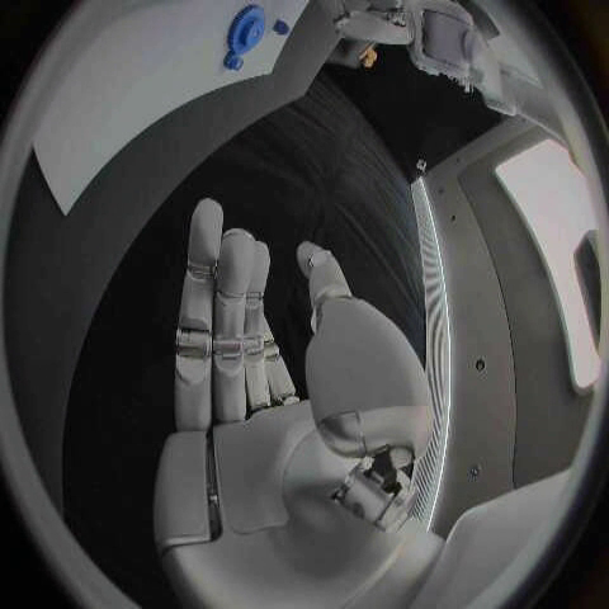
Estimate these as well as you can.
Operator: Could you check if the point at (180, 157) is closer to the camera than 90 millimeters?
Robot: No
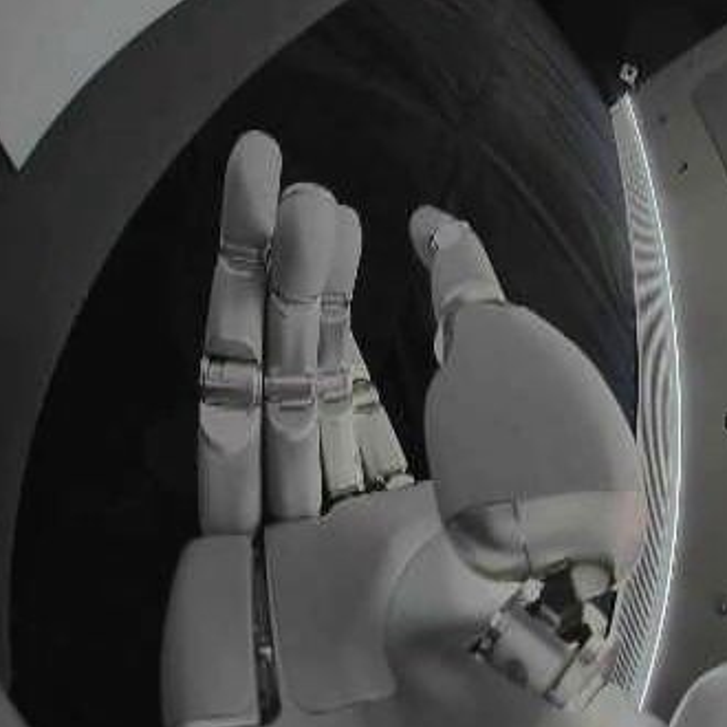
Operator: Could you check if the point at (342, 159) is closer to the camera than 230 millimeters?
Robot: No
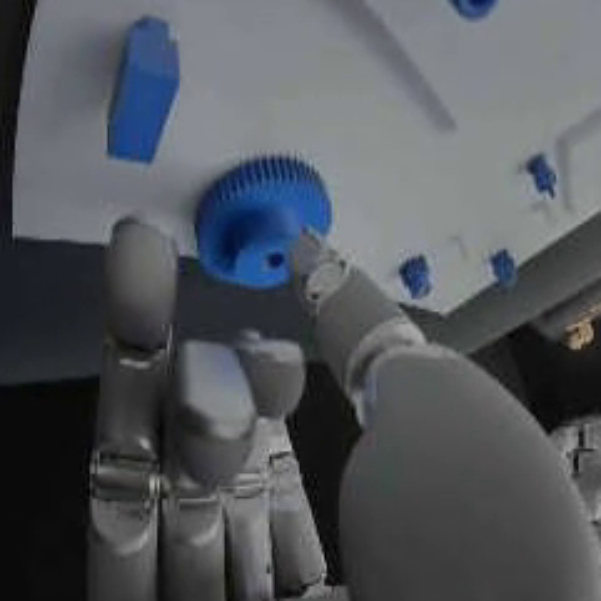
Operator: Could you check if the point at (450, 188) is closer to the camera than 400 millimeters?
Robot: Yes
